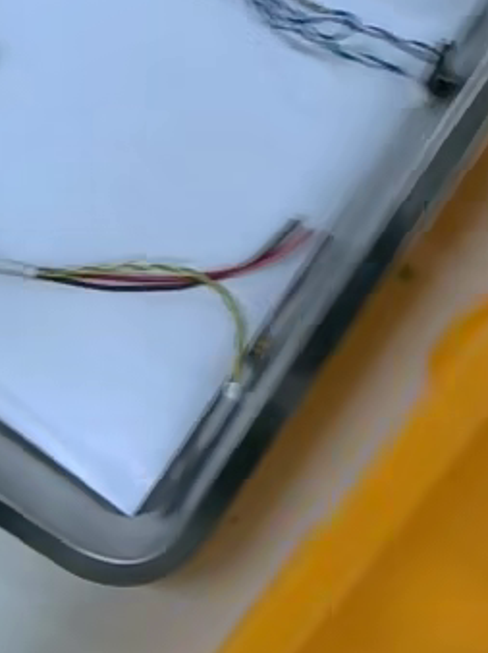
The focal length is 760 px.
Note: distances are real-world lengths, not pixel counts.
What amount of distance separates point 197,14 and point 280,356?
0.371 ft

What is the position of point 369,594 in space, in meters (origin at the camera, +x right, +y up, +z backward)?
(0.046, -0.098, -0.276)

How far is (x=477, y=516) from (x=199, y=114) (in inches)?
6.55

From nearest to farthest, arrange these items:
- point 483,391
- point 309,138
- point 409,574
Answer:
point 483,391 < point 309,138 < point 409,574

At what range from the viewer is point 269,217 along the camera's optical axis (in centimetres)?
25.6

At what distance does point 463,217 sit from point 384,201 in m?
0.035

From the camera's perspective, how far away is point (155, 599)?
293 millimetres

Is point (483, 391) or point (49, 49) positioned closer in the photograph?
point (483, 391)

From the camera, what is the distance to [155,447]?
0.911 feet

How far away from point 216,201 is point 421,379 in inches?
3.60

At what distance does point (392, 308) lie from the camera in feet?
0.842

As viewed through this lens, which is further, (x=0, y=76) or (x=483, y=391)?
(x=0, y=76)

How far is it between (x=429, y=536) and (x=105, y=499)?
0.118m

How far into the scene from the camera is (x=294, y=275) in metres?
0.258

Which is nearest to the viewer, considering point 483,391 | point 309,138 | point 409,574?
point 483,391

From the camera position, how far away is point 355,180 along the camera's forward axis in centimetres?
25.0

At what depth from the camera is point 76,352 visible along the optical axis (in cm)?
27.6

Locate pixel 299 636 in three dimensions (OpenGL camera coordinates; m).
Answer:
(0.016, -0.087, -0.212)

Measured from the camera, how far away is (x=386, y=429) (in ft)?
0.868

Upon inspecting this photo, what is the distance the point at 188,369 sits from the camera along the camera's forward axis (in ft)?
0.886

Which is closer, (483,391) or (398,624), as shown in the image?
(483,391)

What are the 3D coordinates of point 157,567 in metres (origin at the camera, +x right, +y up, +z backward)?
(-0.030, -0.082, -0.255)
